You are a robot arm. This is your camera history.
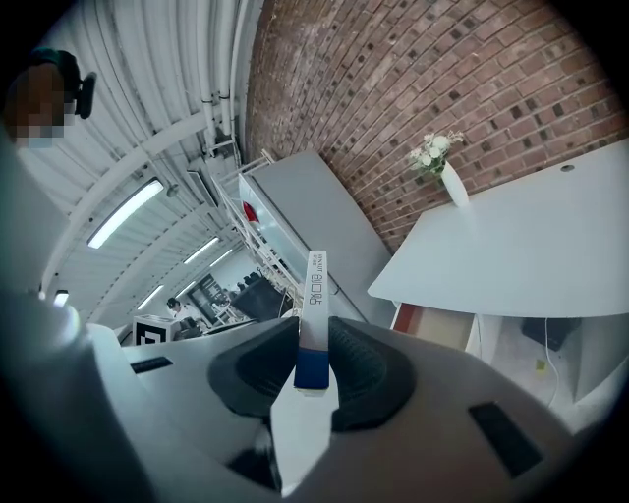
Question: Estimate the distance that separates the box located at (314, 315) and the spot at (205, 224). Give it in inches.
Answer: ~166.4 inches.

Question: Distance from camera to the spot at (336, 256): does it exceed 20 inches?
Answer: Yes.

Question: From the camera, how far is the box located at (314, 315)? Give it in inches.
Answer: ~4.2 inches.

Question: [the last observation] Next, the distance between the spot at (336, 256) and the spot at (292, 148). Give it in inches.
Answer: ~39.3 inches.

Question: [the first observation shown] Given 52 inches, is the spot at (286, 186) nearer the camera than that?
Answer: Yes.

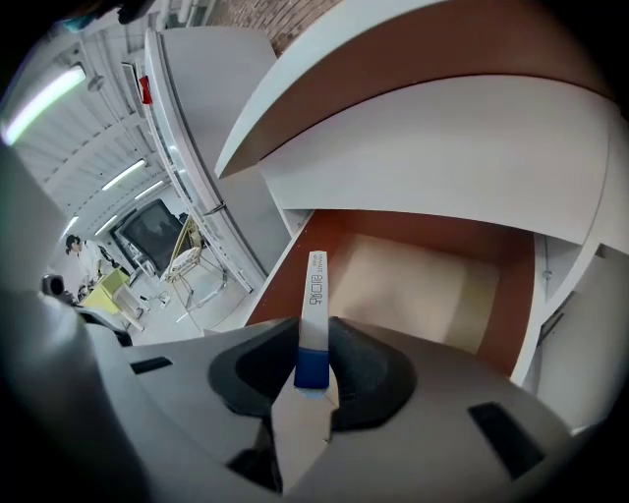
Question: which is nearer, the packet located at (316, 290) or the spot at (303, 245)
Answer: The packet located at (316, 290).

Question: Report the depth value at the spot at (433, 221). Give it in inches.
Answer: ~6.3 inches.

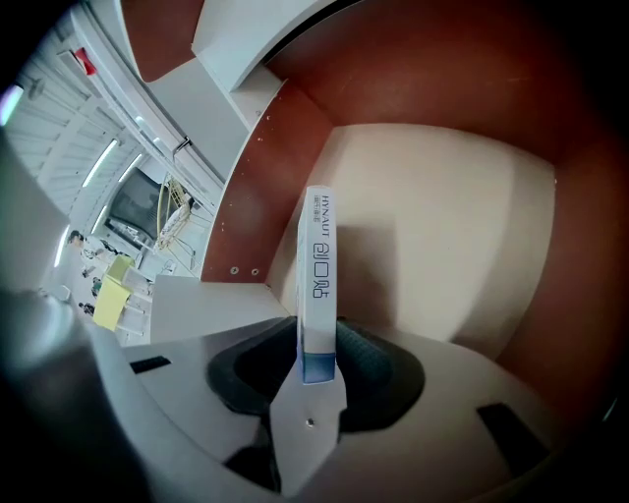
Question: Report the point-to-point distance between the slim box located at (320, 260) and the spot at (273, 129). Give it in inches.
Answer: ~6.5 inches.

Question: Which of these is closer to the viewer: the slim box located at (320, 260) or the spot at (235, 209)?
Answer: The slim box located at (320, 260).

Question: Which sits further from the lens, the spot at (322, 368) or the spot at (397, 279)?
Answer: The spot at (397, 279).

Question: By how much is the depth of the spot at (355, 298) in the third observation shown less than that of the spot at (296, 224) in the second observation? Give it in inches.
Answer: 4.6 inches.

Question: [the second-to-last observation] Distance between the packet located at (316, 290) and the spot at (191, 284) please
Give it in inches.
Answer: ~84.9 inches.

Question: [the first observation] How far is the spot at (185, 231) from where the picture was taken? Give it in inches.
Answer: ~108.9 inches.

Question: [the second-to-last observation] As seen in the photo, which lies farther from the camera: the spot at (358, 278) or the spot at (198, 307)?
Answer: The spot at (198, 307).

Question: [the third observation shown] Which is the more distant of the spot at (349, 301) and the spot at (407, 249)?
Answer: The spot at (349, 301).

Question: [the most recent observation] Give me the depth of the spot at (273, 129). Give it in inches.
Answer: ~5.7 inches.

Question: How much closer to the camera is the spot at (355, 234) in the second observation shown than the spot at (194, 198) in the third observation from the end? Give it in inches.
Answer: 75.8 inches.

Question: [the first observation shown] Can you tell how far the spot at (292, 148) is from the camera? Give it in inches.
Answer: ~44.7 inches.

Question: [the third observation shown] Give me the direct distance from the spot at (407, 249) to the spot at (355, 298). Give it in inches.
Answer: ~2.5 inches.

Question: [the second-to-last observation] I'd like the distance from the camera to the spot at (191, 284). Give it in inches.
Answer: ~59.6 inches.

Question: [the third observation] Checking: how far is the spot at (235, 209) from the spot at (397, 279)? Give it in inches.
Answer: ~7.2 inches.

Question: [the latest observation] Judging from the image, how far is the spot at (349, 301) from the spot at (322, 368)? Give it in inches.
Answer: ~2.6 inches.

